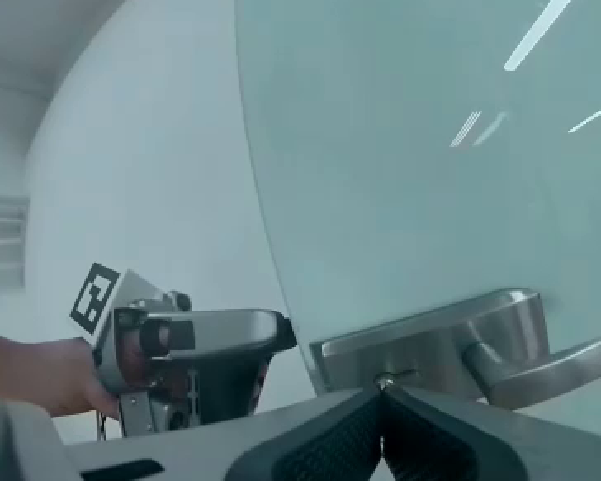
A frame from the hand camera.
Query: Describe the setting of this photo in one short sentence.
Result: It is an indoor space with pale walls and a greenish glass panel.
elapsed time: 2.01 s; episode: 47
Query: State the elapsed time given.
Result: 2.01 s
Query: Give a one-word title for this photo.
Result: Doorway
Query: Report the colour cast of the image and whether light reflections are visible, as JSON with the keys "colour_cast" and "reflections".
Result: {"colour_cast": "cool blue-green", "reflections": true}
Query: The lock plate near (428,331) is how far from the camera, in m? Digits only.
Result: 0.139
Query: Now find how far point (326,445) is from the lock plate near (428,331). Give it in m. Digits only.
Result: 0.107
